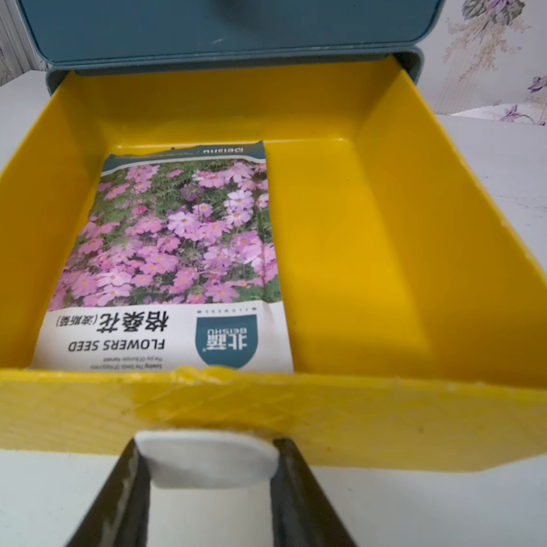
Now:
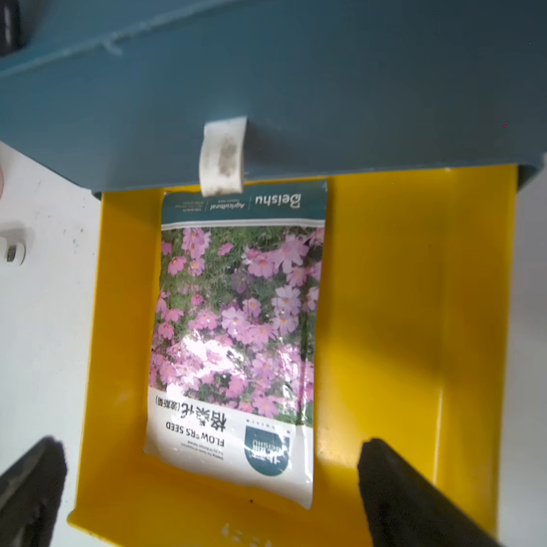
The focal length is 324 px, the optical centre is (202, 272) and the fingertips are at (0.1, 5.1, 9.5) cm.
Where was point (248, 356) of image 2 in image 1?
[198, 250]
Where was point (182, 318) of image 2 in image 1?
[117, 228]
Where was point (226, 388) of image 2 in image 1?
[170, 285]
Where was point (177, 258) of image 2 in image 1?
[118, 186]
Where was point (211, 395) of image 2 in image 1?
[148, 296]
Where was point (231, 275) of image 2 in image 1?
[180, 189]
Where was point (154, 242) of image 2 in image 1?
[89, 187]
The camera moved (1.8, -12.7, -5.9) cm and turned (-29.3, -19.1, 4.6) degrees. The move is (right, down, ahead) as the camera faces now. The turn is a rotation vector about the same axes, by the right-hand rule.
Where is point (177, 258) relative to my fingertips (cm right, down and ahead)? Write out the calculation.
Match in image 1: (118, 186)
Lens distortion: small
Without the rotation = (118, 186) rotated by (29.3, 19.1, -4.6) degrees = (205, -29)
Disparity in y = -29 − 258 = -287 px
Pixels from centre = -29 − 272 = -301 px
Depth = (focal length × move down − pixels from centre × move ahead) ÷ disparity = (324 × (-12.7) − (-301) × (-5.9)) ÷ (-287) = (-4114.8 − 1775.9) ÷ (-287) = -5890.7 ÷ (-287) = 20.5 cm
Right of the camera = (x − centre x) × depth ÷ focal length = (177 − 202) × 20.5 ÷ 324 = -1.6 cm
Down from the camera = (y − centre y) × depth ÷ focal length = (258 − 272) × 20.5 ÷ 324 = -0.9 cm
From the fingertips = (right, down, depth) − fingertips = (-1.6, -0.9, 20.5) − (0.1, 5.1, 9.5) = (-1.7, -6.0, 11.0) cm
Is that point where the fingertips would close? no
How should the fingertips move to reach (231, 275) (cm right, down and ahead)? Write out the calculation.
Match in image 1: (180, 189)
Lens distortion: small
Without the rotation = (180, 189) rotated by (29.3, 19.1, -4.6) degrees = (286, -49)
Disparity in y = -49 − 275 = -324 px
Pixels from centre = -49 − 272 = -321 px
Depth = (focal length × move down − pixels from centre × move ahead) ÷ disparity = (324 × (-12.7) − (-321) × (-5.9)) ÷ (-324) = (-4114.8 − 1893.9) ÷ (-324) = -6008.7 ÷ (-324) = 18.5 cm
Right of the camera = (x − centre x) × depth ÷ focal length = (231 − 202) × 18.5 ÷ 324 = 1.7 cm
Down from the camera = (y − centre y) × depth ÷ focal length = (275 − 272) × 18.5 ÷ 324 = 0.2 cm
From the fingertips = (right, down, depth) − fingertips = (1.7, 0.2, 18.5) − (0.1, 5.1, 9.5) = (1.6, -4.9, 9.0) cm
Is that point where the fingertips would close? no
